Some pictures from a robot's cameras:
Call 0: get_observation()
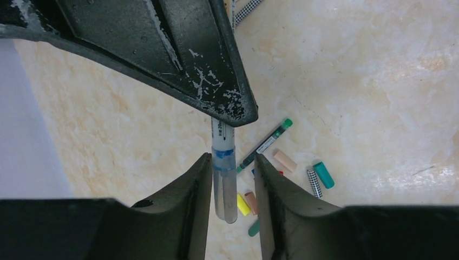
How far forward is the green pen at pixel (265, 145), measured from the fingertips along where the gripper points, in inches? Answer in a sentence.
The green pen at pixel (265, 145) lies ahead of the gripper tips, along the gripper axis, by 3.8 inches.

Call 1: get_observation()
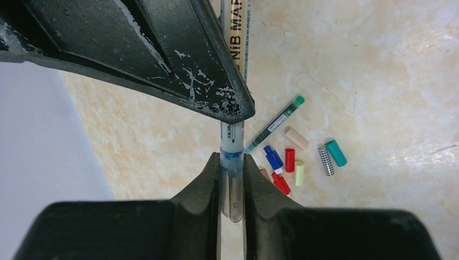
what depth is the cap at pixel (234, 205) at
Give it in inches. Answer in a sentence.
The cap at pixel (234, 205) sits 4.7 inches from the camera.

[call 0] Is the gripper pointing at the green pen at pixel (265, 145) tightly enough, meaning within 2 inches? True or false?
False.

